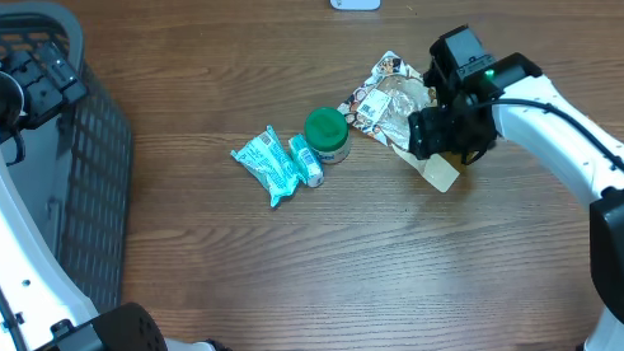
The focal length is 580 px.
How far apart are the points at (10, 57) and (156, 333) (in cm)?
31.3
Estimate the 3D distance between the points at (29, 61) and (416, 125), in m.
0.460
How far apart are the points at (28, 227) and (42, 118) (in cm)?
20.5
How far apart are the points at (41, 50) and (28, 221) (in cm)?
25.6
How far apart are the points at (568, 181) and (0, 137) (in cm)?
54.8
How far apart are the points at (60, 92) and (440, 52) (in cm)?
42.1
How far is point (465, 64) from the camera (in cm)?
68.8
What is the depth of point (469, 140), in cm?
76.2
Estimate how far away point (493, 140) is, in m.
0.807
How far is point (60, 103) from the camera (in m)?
0.579
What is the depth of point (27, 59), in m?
0.573
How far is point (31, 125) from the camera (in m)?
0.578
